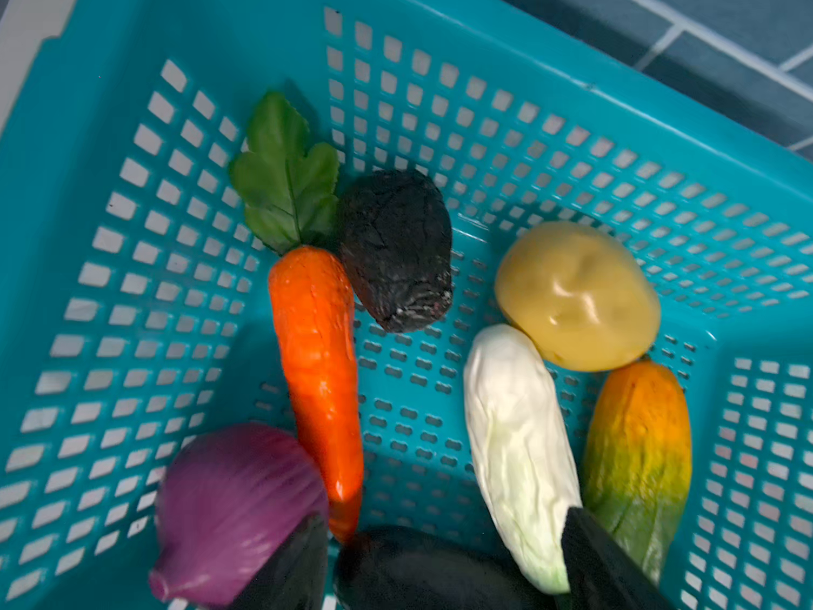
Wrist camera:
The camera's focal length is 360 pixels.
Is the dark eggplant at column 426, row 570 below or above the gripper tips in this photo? Below.
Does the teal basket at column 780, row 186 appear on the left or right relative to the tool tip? Right.
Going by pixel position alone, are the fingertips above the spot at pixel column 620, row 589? Yes.
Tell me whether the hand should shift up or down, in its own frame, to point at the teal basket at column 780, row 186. Up.
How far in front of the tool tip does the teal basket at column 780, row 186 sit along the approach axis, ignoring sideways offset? 7.9 centimeters.
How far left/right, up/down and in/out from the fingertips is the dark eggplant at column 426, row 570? Left by 0.7 centimeters, then down by 9.9 centimeters, then forward by 4.7 centimeters.
